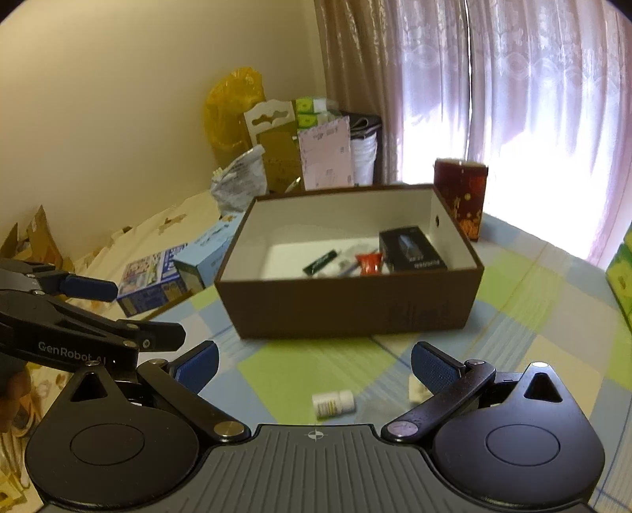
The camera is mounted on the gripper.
deeper of the point at (x=85, y=187) and the point at (x=510, y=118):
The point at (x=85, y=187)
camera depth of the point at (x=94, y=126):
1082 mm
the point at (x=81, y=211) depth (from camera):
1236 mm
farthest of the point at (x=433, y=251) and the point at (x=485, y=161):
The point at (x=485, y=161)
depth reading for the point at (x=141, y=168):
1376 mm
